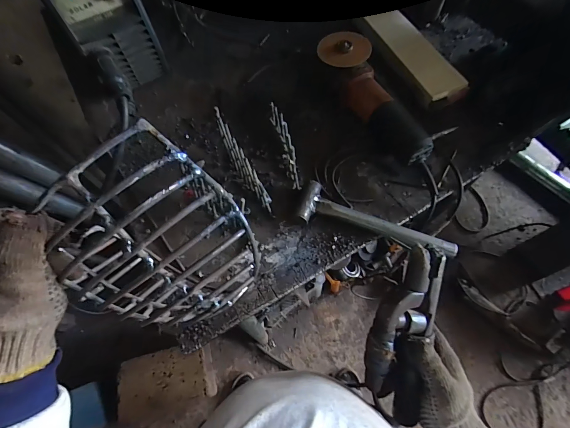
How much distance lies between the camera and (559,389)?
1122 mm

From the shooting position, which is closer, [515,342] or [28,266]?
[28,266]

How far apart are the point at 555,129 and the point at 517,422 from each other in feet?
3.50

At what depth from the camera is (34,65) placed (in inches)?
34.52

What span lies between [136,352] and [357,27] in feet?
4.50

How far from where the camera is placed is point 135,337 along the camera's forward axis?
1267mm

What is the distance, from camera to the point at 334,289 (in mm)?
1282

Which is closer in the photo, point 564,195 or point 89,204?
point 89,204

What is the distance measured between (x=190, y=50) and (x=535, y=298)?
1529 mm

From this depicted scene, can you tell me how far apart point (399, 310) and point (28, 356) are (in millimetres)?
338

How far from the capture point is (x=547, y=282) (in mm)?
1265

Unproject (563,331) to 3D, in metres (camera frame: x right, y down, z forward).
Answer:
(1.094, 0.463, 1.195)

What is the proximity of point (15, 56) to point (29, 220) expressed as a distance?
963mm

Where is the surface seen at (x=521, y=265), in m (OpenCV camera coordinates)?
(0.970, 0.210, 1.245)

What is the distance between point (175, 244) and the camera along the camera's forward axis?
18.58 inches

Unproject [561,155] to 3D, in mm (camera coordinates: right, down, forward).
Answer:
(1086, -231, 1194)

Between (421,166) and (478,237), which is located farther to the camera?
(478,237)

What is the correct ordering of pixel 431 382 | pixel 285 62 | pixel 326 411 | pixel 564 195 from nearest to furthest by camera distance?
pixel 326 411 < pixel 431 382 < pixel 285 62 < pixel 564 195

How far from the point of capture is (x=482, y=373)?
116.1cm

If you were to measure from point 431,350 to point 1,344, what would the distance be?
1.282 ft

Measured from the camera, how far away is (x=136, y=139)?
22.14 inches

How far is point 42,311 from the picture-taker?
223 mm

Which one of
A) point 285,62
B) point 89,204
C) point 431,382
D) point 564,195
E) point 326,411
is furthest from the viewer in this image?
point 564,195
